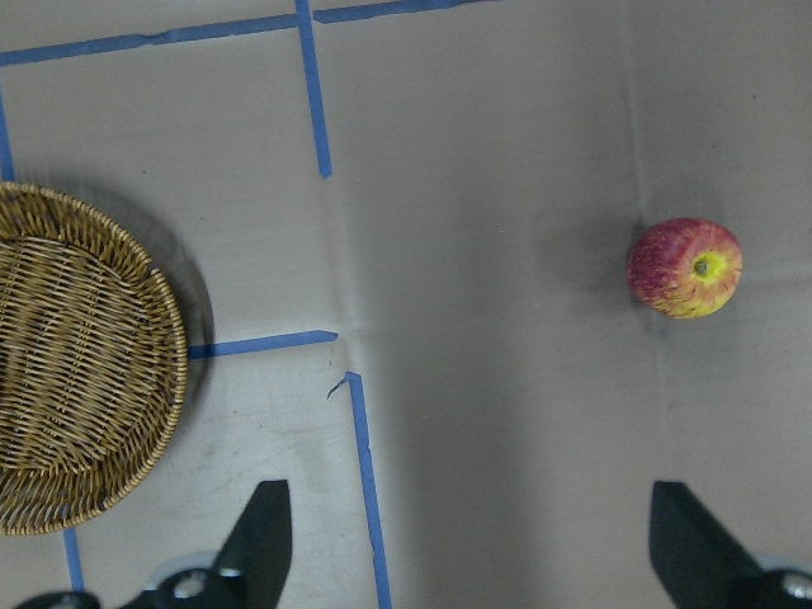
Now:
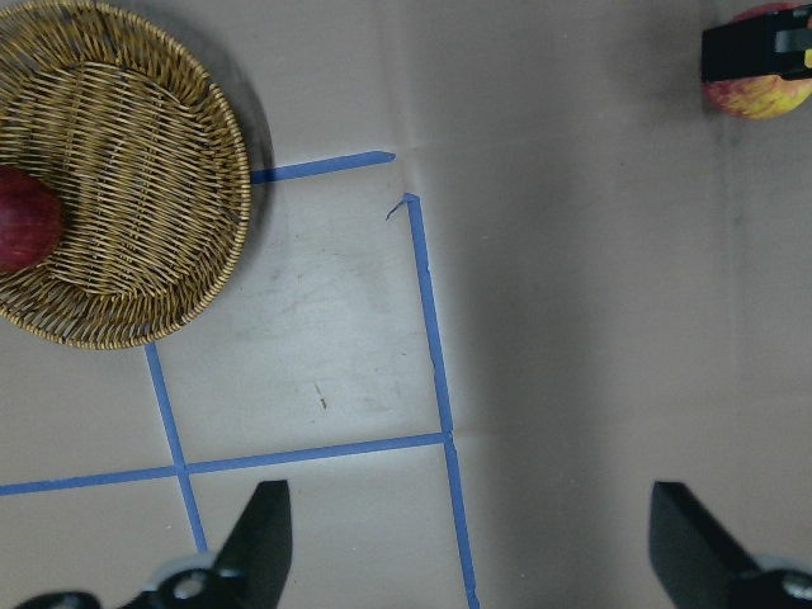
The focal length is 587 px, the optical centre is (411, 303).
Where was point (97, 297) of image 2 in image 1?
[14, 472]
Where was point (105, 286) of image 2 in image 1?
[25, 460]
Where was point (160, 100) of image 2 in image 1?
[101, 276]
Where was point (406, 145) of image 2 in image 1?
[349, 325]
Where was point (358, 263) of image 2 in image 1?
[296, 440]
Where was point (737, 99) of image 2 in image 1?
[661, 302]
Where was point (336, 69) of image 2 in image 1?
[282, 252]
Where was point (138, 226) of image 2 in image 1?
[67, 399]
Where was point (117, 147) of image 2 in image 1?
[51, 320]
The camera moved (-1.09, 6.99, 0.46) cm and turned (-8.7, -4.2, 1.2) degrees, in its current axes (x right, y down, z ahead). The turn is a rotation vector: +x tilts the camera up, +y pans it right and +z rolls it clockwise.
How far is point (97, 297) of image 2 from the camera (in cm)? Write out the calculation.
In image 1: (14, 472)
Lens distortion: small
Without the rotation = (14, 472) rotated by (8.7, 4.2, -1.2) degrees = (87, 381)
Parallax in y = 381 - 297 = 84 px
Pixels from centre = 381 - 303 = 78 px
Depth = (focal length * move down - pixels from centre * move ahead) / parallax = (587 * 6.99 - 78 * 0.46) / 84 = (4103.13 - 35.88) / 84 = 4067.25 / 84 = 48.4 cm
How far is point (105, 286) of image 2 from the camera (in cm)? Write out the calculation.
In image 1: (25, 460)
Lens distortion: small
Without the rotation = (25, 460) rotated by (8.7, 4.2, -1.2) degrees = (96, 370)
Parallax in y = 370 - 286 = 84 px
Pixels from centre = 370 - 303 = 67 px
Depth = (focal length * move down - pixels from centre * move ahead) / parallax = (587 * 6.99 - 67 * 0.46) / 84 = (4103.13 - 30.82) / 84 = 4072.31 / 84 = 48.5 cm
